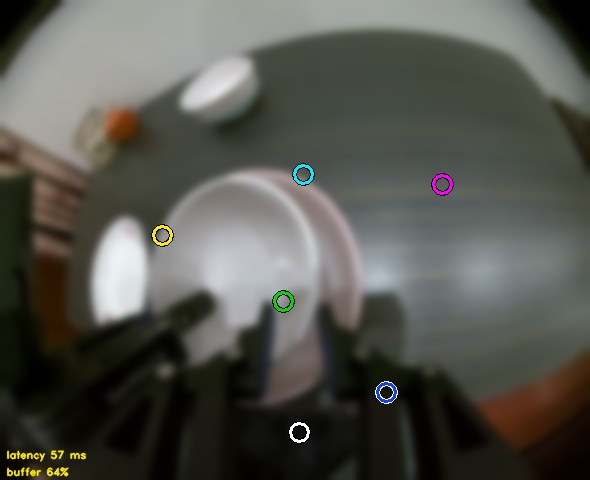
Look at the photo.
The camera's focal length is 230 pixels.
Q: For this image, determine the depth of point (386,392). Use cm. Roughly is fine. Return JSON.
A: {"result_cm": 5}
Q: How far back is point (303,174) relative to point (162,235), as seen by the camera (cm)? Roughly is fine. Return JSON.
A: {"result_cm": 9}
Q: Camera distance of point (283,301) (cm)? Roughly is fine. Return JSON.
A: {"result_cm": 15}
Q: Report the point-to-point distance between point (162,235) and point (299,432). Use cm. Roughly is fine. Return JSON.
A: {"result_cm": 21}
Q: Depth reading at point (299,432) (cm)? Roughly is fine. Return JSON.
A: {"result_cm": 17}
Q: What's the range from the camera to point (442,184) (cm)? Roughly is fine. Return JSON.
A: {"result_cm": 17}
